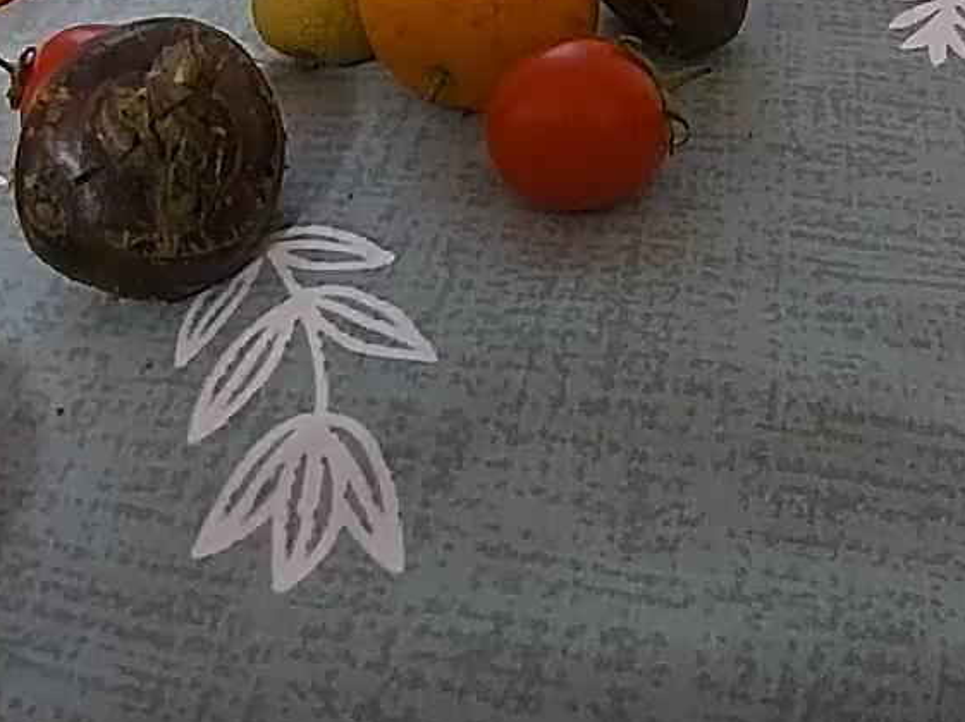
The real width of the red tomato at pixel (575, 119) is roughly 3 centimetres.
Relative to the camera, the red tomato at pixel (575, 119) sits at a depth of 15 centimetres.
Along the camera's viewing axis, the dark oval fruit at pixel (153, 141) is 14 centimetres out.
